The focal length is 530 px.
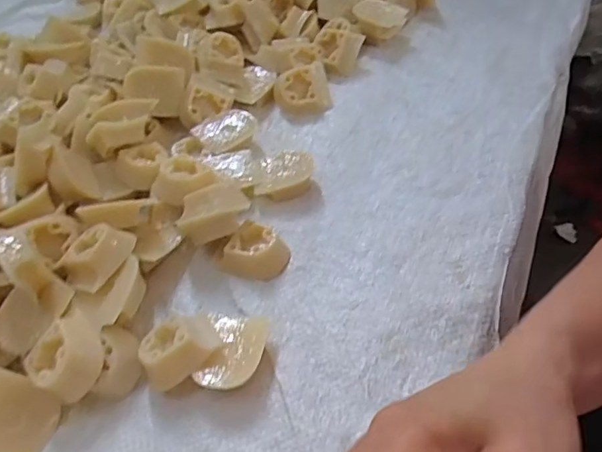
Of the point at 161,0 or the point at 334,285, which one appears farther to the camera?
the point at 161,0

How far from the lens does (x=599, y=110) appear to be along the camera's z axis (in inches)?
50.83

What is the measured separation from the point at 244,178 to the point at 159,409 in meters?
0.171

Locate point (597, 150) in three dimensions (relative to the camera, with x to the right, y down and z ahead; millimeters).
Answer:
(755, -194, 1300)

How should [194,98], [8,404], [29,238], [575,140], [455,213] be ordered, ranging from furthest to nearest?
[575,140] → [194,98] → [455,213] → [29,238] → [8,404]

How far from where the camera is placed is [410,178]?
387 millimetres

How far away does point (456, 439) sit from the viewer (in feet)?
0.559

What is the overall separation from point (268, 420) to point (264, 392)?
0.016 meters

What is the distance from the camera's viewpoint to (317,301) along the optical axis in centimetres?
32.6

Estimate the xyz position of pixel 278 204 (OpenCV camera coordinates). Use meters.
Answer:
(-0.016, -0.015, 0.379)

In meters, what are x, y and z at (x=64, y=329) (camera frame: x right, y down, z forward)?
(-0.125, 0.055, 0.285)

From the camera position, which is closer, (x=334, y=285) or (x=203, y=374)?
(x=203, y=374)

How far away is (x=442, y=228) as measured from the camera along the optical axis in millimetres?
351

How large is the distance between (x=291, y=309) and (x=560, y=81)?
343 millimetres

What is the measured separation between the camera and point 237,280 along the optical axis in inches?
13.42

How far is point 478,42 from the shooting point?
1.631ft

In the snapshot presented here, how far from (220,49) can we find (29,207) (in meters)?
0.201

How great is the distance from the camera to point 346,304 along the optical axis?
1.054 feet

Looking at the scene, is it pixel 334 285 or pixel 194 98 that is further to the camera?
pixel 194 98

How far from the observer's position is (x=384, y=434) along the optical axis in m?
0.170

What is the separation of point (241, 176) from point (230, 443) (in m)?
0.189

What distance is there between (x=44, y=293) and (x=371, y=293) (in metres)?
0.193

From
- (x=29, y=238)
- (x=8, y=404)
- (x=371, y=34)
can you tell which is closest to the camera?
(x=8, y=404)
